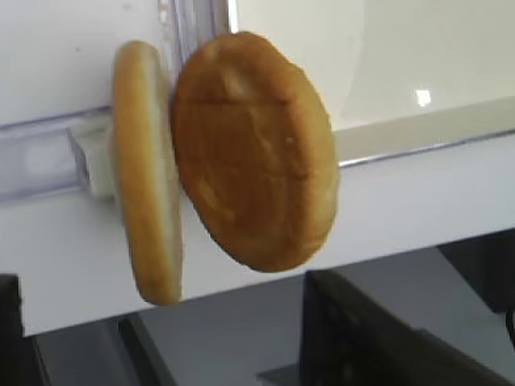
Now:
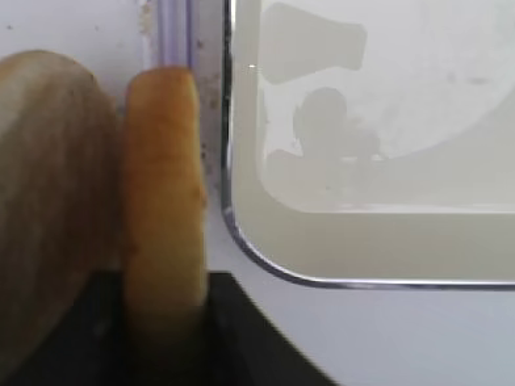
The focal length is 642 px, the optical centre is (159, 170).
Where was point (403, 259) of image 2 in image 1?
[353, 155]
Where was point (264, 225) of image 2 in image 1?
hidden
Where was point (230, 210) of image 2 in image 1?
hidden
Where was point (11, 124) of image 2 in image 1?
[154, 69]
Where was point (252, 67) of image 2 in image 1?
hidden
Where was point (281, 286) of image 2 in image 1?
hidden
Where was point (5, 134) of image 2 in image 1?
[155, 73]
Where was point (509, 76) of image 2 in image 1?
[384, 35]
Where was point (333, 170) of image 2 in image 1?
hidden
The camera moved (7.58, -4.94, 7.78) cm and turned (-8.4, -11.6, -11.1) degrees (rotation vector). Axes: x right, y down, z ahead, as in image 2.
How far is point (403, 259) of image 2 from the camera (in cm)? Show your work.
Match in image 1: (353, 155)
Lens distortion: small
With the camera's turn undone = (353, 155) rotated by (8.4, 11.6, 11.1) degrees = (517, 110)
Shift in y = 110 - 259 = -149 px
Pixels from centre = 110 - 170 = -60 px
Depth = (focal length × move down - pixels from centre × move ahead) / shift = (642 × (-4.94) - (-60) × 7.78) / (-149) = (-3171.48 - (-466.8)) / (-149) = -2704.68 / (-149) = 18.2 cm
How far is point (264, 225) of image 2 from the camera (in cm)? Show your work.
Match in image 1: hidden, so can't triangulate
Estimated depth ≈ 18.8 cm
